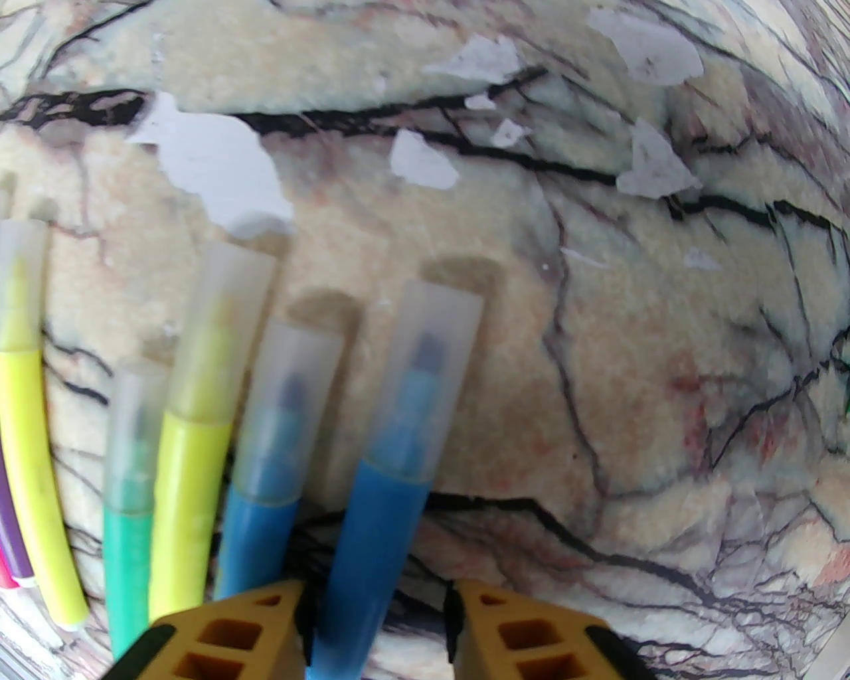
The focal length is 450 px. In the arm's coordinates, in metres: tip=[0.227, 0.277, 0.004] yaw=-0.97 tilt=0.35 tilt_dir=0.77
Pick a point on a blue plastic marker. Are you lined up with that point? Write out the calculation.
Blue plastic marker: pixel (438, 317)
Where the gripper would land: (393, 565)
Offset right in the image ≈ 0.008 m
Offset up in the image ≈ 0.054 m
Image right, in the arm's axes = (cos(yaw), sin(yaw)) = (cos(-0.97), sin(-0.97)) = (0.565, -0.825)
Image up, in the arm's axes = (-sin(yaw), cos(yaw)) = (0.825, 0.565)
Move = offset right × image right + offset up × image up = 0.008 × (0.565, -0.825) + 0.054 × (0.825, 0.565) = (0.049, 0.024) m
Target = tip + move = (0.227, 0.277) + (0.049, 0.024) = (0.276, 0.301) m
Length of the move = √(0.049² + 0.024²) = 0.055 m
Lined up (within 0.02 m)? 0.055 ≥ 0.02, so no
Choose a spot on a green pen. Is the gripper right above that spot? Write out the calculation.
Green pen: pixel (140, 383)
Where the gripper would land: (393, 565)
Offset right in the image ≈ -0.054 m
Offset up in the image ≈ 0.041 m
Image right, in the arm's axes = (cos(yaw), sin(yaw)) = (cos(-0.97), sin(-0.97)) = (0.565, -0.825)
Image up, in the arm's axes = (-sin(yaw), cos(yaw)) = (0.825, 0.565)
Move = offset right × image right + offset up × image up = -0.054 × (0.565, -0.825) + 0.041 × (0.825, 0.565) = (0.003, 0.068) m
Target = tip + move = (0.227, 0.277) + (0.003, 0.068) = (0.230, 0.345) m
Length of the move = √(0.003² + 0.068²) = 0.068 m
Lined up (within 0.02 m)? 0.068 ≥ 0.02, so no
